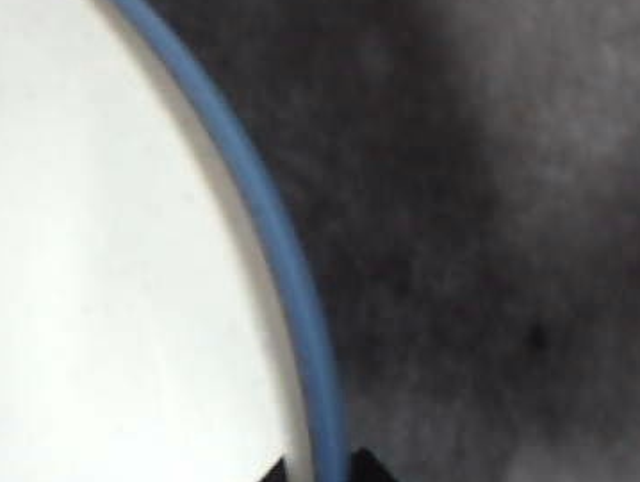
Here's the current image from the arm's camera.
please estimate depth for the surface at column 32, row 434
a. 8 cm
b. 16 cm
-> b
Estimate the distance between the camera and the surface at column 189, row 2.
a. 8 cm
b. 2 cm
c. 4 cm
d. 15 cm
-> d
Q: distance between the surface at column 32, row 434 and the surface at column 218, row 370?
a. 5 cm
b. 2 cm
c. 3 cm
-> a
